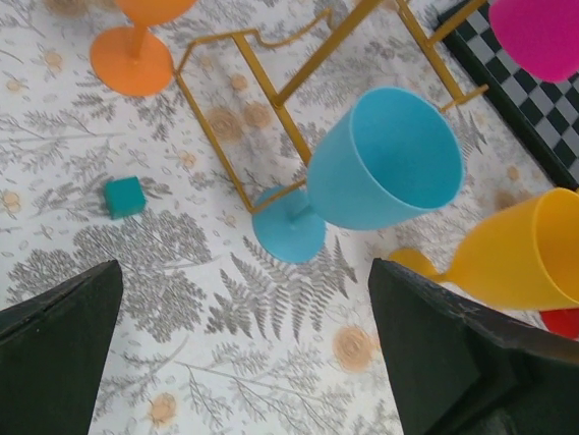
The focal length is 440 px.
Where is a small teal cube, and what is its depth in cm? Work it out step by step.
Position in the image: (122, 189)
Opposite edges: (105, 201), (142, 194)
Span in pixels = √((142 − 105)² + (201 − 194)²) = 38 px
Physical span ≈ 2.8 cm
Depth = focal length × physical span ÷ span in pixels = 440 × 2.8 ÷ 38 = 32.4 cm
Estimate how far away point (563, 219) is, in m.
0.329
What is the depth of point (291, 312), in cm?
38.4
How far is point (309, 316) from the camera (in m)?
0.389
